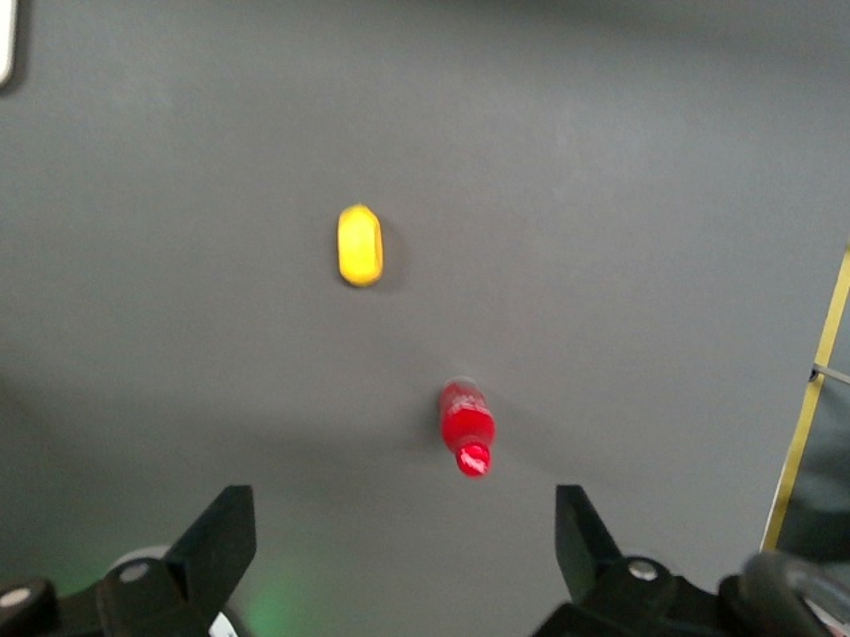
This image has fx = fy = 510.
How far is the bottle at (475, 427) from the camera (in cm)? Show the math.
True size ~ 4.9 cm
Endpoints: (441, 427), (494, 427)
Size in pixels = 494 - 441 = 53 px
Distance from the camera = focal length * true size / size in pixels = 510 * 4.9 / 53 = 47.2 cm
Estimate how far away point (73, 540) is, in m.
0.609
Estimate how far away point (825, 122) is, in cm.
56.8
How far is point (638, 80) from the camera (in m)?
0.559
